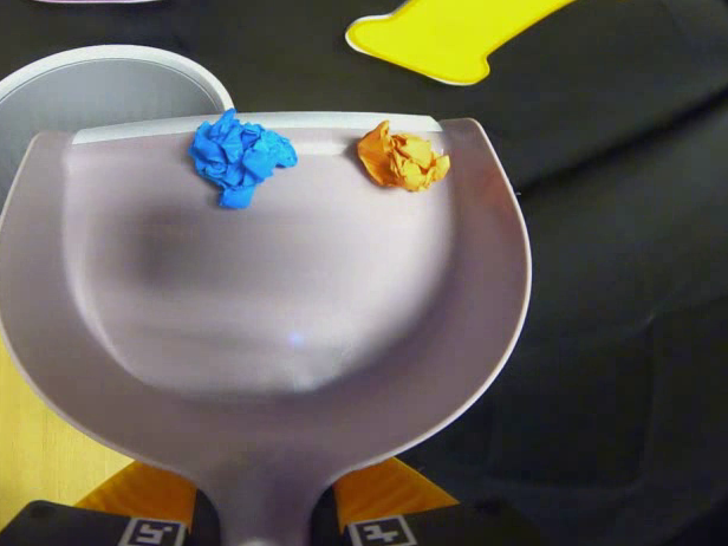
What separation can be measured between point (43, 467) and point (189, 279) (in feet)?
1.21

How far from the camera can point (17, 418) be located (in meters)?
0.24

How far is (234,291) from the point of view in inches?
5.70

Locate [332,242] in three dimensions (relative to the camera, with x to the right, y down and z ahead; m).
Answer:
(-0.013, -0.014, 0.158)

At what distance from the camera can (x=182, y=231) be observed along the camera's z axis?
14.3 centimetres

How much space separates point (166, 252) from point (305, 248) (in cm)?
5.9

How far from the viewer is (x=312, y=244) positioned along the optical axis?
156 millimetres

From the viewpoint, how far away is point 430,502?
0.08 m

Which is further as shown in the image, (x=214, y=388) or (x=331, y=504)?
(x=214, y=388)

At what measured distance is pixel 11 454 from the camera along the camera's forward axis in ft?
0.74

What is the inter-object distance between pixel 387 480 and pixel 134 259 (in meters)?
0.14

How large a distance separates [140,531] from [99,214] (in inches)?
5.74

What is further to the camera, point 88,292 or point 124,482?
point 88,292

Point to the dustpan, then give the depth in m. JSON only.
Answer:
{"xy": [257, 324], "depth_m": 0.145}

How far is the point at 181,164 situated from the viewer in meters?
0.15

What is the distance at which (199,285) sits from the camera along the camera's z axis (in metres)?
0.14

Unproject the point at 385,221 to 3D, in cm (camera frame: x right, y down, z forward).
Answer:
(1.0, -2.5, 16.5)

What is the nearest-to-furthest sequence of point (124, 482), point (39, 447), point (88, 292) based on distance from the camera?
point (124, 482), point (88, 292), point (39, 447)

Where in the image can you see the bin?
(67,93)
